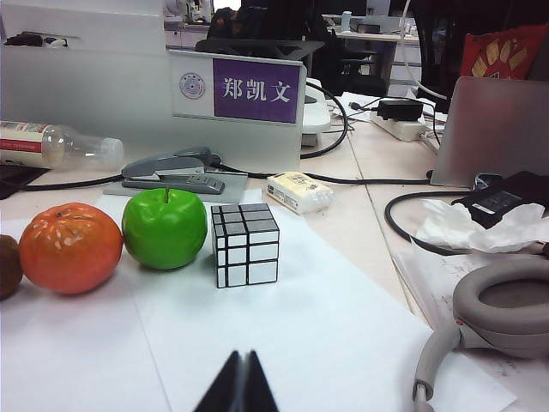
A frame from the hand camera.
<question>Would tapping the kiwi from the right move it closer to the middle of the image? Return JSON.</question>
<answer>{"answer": "no"}</answer>
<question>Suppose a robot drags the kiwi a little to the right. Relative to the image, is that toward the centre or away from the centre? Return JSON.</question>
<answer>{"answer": "toward the centre"}</answer>
